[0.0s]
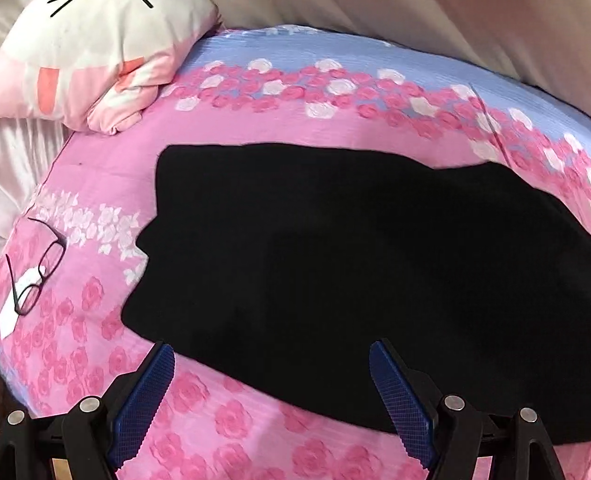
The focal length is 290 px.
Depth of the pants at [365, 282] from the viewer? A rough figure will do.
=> around 21 centimeters
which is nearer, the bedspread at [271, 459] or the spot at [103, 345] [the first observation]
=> the bedspread at [271, 459]
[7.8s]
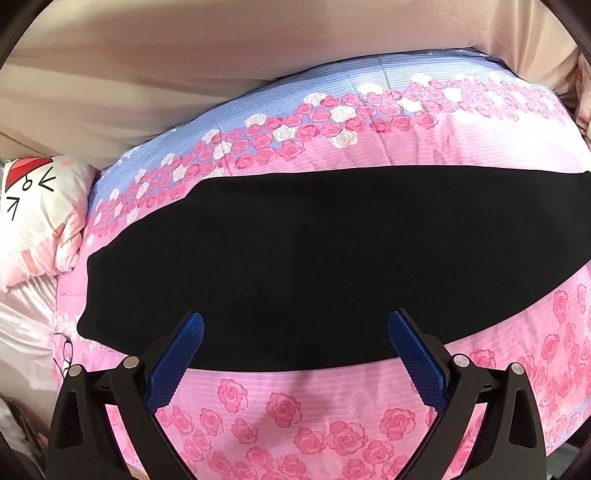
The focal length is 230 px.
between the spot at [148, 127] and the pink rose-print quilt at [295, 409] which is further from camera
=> the spot at [148, 127]
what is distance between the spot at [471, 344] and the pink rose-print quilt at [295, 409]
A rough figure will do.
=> around 16 centimeters
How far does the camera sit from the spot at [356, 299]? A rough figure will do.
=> around 19 centimeters
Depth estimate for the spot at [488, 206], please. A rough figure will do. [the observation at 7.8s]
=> around 17 centimeters
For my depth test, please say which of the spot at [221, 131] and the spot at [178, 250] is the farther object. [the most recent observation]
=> the spot at [221, 131]
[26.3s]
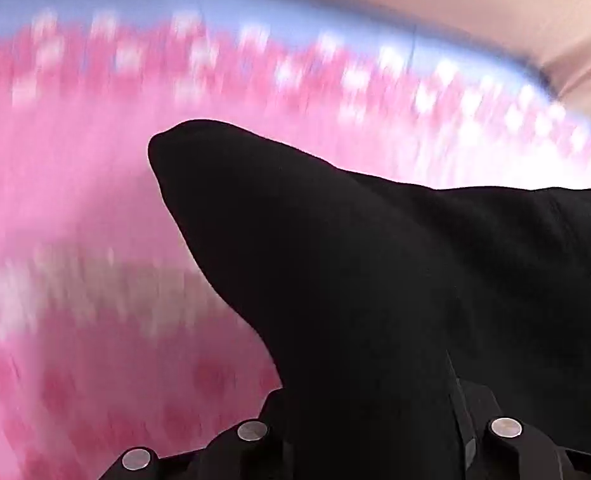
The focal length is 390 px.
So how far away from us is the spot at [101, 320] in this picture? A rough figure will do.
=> around 29 centimeters
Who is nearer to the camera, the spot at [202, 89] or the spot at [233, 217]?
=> the spot at [233, 217]
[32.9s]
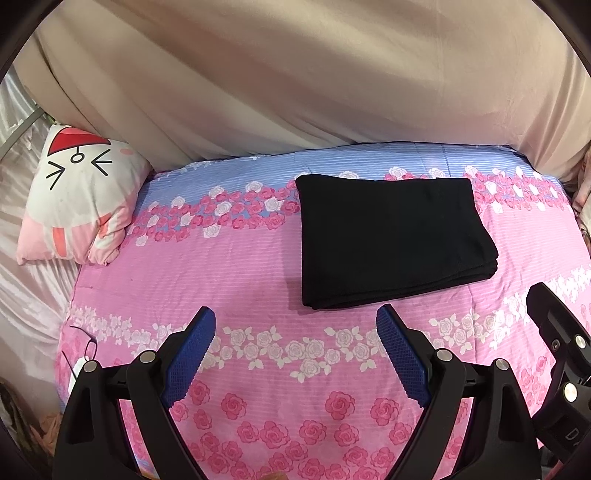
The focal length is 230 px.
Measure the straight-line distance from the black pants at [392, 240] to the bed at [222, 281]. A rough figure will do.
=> around 27 centimeters
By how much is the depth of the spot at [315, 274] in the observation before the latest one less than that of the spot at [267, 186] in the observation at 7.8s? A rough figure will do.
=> 15 centimeters
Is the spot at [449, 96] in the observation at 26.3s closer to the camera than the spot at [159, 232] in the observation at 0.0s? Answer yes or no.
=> no
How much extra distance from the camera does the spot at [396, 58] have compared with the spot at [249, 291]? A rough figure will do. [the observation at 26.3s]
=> around 40 centimeters
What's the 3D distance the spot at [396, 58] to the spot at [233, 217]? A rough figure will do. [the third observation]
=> around 49 centimeters
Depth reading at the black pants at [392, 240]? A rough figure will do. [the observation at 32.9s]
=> around 30 centimeters
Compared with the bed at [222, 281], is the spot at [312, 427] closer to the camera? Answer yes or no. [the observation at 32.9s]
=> yes
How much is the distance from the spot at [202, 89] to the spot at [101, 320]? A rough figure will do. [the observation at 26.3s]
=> around 26 centimeters
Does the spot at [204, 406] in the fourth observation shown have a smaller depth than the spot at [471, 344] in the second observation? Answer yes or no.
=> no
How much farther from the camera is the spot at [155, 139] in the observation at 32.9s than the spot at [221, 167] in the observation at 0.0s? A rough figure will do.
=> 16 centimeters
